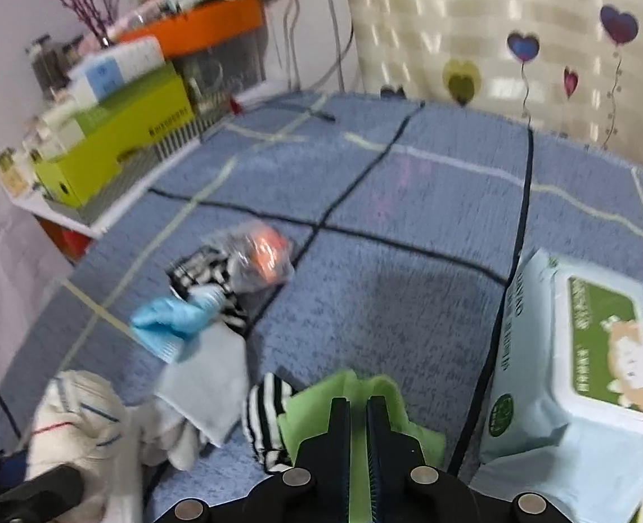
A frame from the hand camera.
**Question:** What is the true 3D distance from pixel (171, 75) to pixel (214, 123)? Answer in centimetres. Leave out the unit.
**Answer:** 12.9

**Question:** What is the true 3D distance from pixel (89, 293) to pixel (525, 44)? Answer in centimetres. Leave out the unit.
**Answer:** 60.3

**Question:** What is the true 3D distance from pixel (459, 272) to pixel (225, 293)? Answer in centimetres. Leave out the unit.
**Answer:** 17.2

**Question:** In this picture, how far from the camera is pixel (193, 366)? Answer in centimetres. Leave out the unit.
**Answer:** 18.4

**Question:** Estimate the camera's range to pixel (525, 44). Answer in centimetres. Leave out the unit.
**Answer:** 33.9

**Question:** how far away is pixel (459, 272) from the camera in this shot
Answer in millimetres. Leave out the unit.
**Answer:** 245

